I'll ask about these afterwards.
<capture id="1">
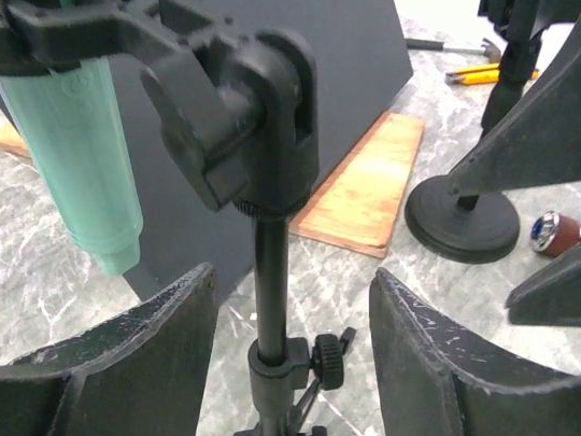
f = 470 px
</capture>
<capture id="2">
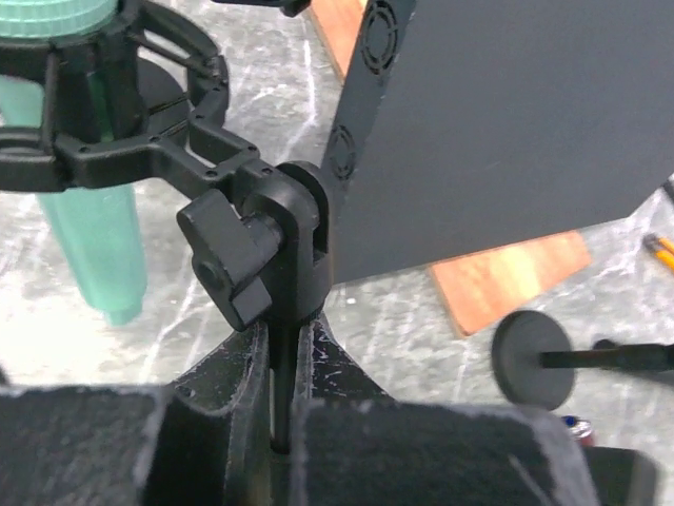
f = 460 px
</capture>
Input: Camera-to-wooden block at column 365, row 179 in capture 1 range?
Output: Around 47.2 cm
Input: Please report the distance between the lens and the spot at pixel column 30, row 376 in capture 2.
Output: Around 32.0 cm
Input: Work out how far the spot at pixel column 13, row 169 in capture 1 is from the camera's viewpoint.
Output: Around 49.7 cm
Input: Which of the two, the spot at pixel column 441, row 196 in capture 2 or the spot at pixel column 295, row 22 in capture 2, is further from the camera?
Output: The spot at pixel column 295, row 22 in capture 2
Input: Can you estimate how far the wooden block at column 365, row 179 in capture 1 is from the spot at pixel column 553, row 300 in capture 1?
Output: Around 33.9 cm
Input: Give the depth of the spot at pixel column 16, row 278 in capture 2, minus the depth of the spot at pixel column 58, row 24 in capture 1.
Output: 23.7 cm
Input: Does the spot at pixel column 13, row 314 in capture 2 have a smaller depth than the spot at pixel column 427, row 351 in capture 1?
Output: No
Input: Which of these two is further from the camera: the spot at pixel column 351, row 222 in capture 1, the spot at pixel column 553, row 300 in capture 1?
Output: The spot at pixel column 351, row 222 in capture 1
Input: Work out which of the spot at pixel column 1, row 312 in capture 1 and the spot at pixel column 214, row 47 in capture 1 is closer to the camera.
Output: The spot at pixel column 214, row 47 in capture 1
